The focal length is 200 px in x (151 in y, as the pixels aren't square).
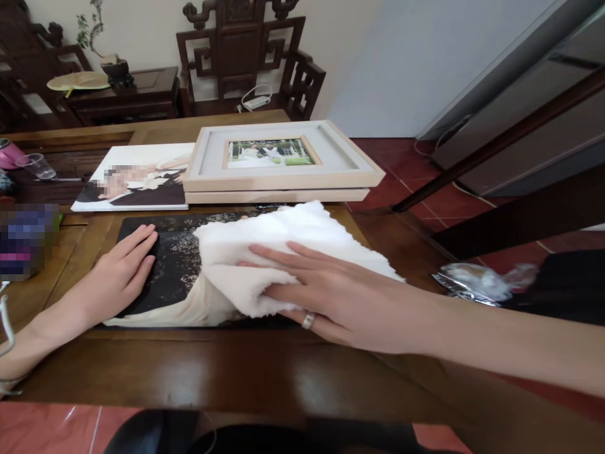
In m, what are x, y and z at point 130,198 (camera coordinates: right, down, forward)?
(-0.267, -0.067, 0.259)

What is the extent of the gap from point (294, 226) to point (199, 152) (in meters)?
0.23

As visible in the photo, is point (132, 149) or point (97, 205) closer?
point (97, 205)

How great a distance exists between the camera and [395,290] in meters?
0.18

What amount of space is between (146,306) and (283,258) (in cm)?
16.5

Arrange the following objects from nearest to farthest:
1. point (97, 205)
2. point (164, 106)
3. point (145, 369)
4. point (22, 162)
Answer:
point (145, 369), point (97, 205), point (22, 162), point (164, 106)

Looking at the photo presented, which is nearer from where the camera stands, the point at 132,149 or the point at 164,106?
the point at 132,149

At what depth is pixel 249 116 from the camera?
1.904 feet

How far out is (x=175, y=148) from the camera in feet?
1.24

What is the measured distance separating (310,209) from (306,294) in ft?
0.46

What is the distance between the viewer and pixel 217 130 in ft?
1.31

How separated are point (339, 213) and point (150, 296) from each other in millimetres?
311

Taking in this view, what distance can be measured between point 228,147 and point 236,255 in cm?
29.4

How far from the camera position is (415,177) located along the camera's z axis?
6.161ft

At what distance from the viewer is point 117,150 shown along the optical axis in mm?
329

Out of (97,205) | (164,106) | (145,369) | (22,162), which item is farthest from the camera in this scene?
(164,106)

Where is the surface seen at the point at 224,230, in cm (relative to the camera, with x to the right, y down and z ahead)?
(-8.4, 0.4, 22.8)

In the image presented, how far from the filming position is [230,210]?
0.32 meters

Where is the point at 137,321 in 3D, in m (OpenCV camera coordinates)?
(-0.159, 0.134, 0.159)

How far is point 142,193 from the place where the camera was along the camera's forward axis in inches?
10.76

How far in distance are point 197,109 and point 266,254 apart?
126.3 centimetres

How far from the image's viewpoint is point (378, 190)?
1.74m

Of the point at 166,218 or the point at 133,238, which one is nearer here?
the point at 133,238
